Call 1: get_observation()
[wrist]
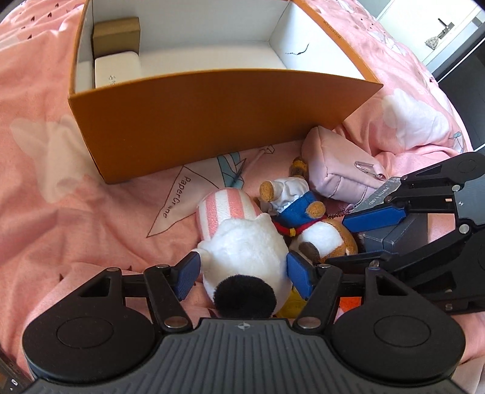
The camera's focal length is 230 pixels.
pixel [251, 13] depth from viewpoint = 25.7 cm
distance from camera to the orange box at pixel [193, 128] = 15.7 cm
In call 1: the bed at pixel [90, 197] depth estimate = 15.7 cm
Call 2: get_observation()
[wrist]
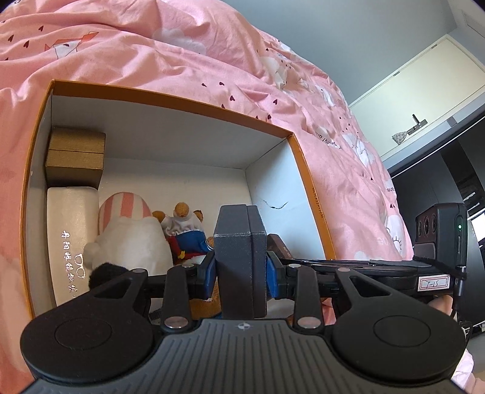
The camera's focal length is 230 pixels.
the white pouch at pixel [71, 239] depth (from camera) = 15.5 cm
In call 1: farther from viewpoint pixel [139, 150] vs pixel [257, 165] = pixel [257, 165]
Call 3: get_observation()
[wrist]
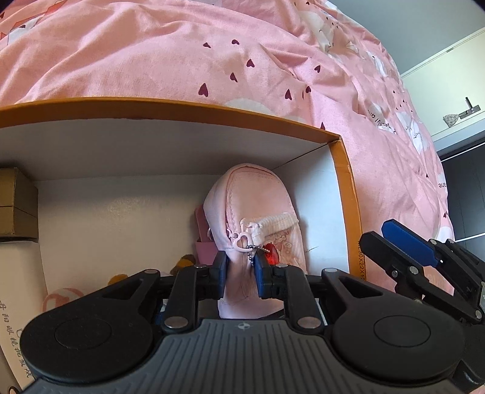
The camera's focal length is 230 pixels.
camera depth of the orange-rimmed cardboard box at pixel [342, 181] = 16.4 cm
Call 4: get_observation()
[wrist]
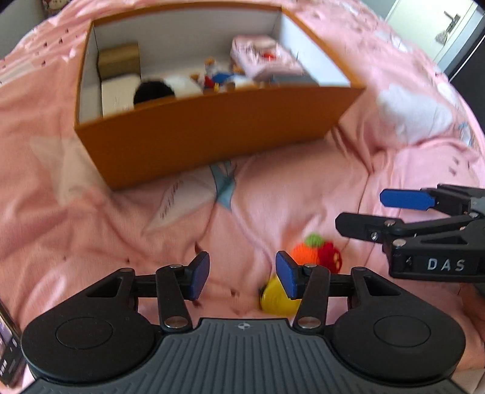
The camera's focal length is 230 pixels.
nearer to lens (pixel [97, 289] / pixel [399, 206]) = pixel [97, 289]
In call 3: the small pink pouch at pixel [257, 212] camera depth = 15.1 cm
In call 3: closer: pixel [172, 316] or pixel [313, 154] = pixel [172, 316]
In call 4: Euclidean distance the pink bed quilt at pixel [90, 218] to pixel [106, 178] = 4.1 cm
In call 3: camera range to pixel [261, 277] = 10.4 cm
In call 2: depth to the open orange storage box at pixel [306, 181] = 28.8 cm
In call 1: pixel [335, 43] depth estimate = 22.8 cm
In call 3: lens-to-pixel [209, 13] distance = 26.5 cm
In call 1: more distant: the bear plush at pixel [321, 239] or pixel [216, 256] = the bear plush at pixel [321, 239]
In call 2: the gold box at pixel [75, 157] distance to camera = 15.6 cm
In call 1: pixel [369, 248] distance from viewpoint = 17.2 cm
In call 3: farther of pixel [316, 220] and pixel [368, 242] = pixel [316, 220]
